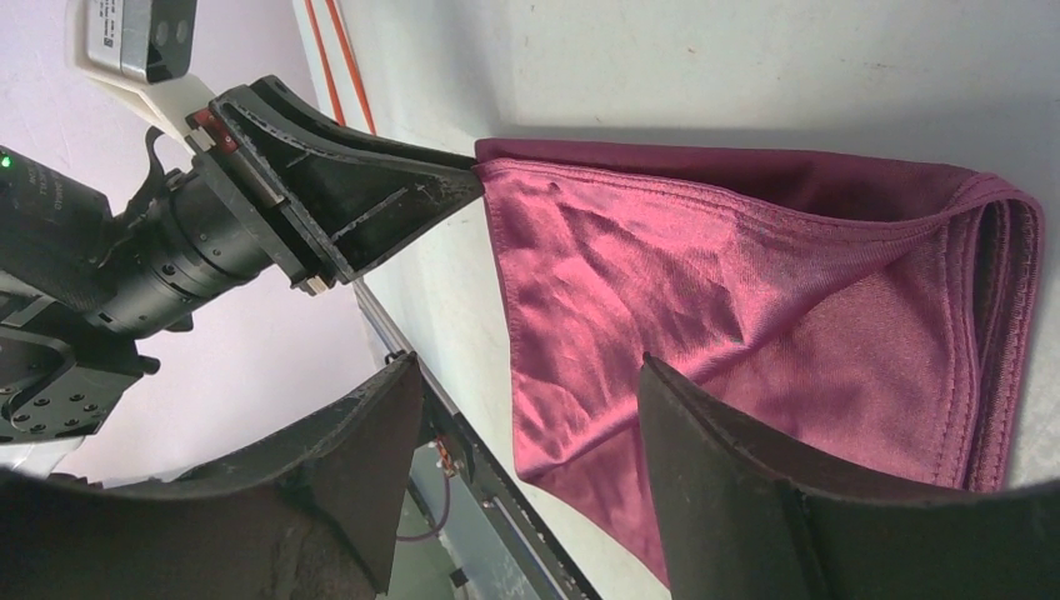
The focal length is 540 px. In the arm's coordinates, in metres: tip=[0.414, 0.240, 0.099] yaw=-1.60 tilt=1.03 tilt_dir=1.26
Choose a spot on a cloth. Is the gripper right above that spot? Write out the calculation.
Cloth: pixel (750, 313)
Going straight down, the gripper lands at: (715, 280)
Error right in the image ≈ 0.020 m
Error up in the image ≈ 0.002 m
Image right, in the arm's axes = (cos(yaw), sin(yaw)) = (cos(-1.60), sin(-1.60)) = (-0.029, -1.000)
Image up, in the arm's axes = (-sin(yaw), cos(yaw)) = (1.000, -0.029)
Move = error right * image right + error up * image up = 0.020 * (-0.029, -1.000) + 0.002 * (1.000, -0.029) = (0.001, -0.020) m
Target = tip + move = (0.414, 0.240) + (0.001, -0.020) = (0.415, 0.220) m
Distance to move = sqrt(0.001^2 + (-0.020)^2) = 0.02002 m
Lined up (within 0.02 m)? 0.02002 >= 0.02, so no
